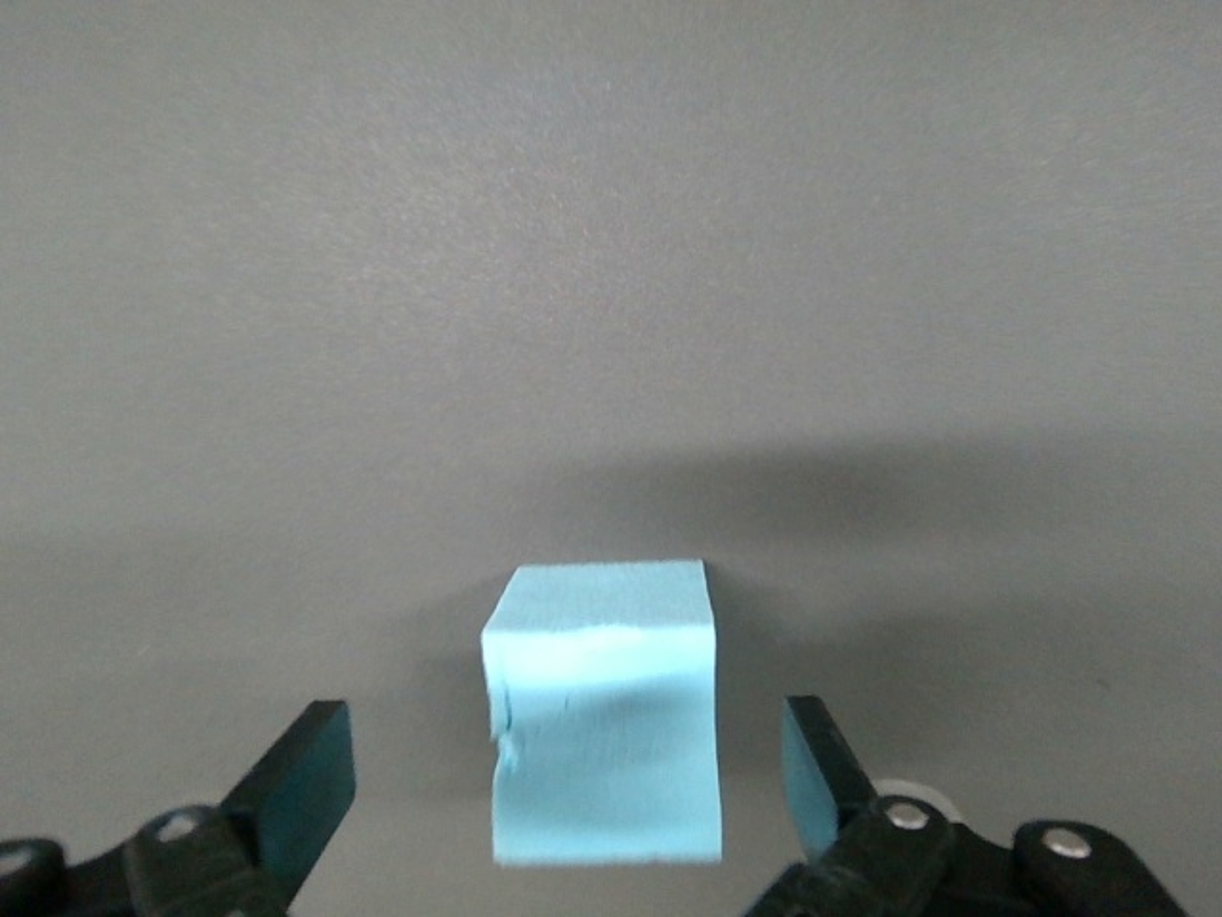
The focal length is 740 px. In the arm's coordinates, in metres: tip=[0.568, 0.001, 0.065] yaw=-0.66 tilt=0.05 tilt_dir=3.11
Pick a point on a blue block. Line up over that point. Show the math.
Blue block: pixel (606, 711)
Going straight down, the gripper lands at: (572, 737)
Offset right in the image ≈ 0.007 m
Offset up in the image ≈ 0.007 m
Image right, in the arm's axes = (cos(yaw), sin(yaw)) = (cos(-0.66), sin(-0.66)) = (0.790, -0.613)
Image up, in the arm's axes = (-sin(yaw), cos(yaw)) = (0.613, 0.790)
Move = offset right × image right + offset up × image up = 0.007 × (0.790, -0.613) + 0.007 × (0.613, 0.790) = (0.010, 0.001) m
New position = tip + move = (0.568, 0.001) + (0.010, 0.001) = (0.578, 0.002) m
Length of the move = √(0.010² + 0.001²) = 0.010 m
Already lined up (within 0.02 m)? 0.010 < 0.02, so yes
